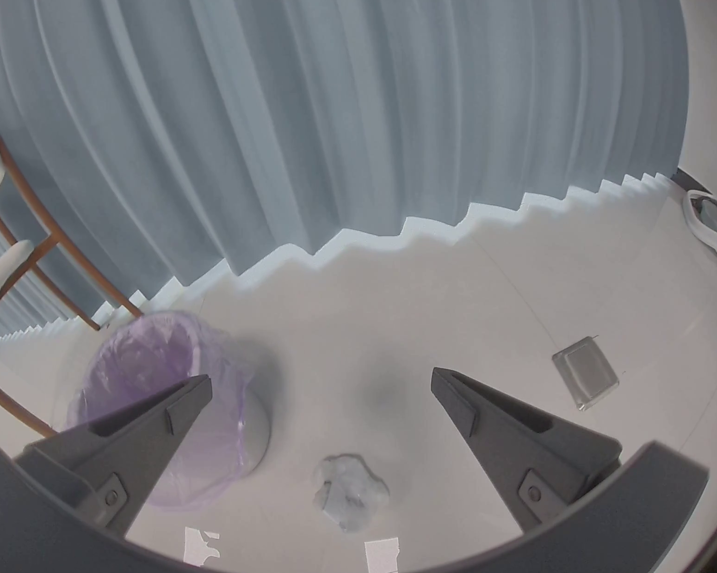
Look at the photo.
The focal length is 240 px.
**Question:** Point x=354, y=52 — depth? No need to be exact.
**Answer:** I'd say 32 cm.

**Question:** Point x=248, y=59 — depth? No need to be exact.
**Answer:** I'd say 29 cm.

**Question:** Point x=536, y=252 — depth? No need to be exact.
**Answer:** I'd say 51 cm.

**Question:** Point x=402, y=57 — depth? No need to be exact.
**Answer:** I'd say 33 cm.

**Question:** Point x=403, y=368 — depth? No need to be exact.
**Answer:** I'd say 42 cm.

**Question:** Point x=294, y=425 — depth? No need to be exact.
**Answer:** I'd say 38 cm.

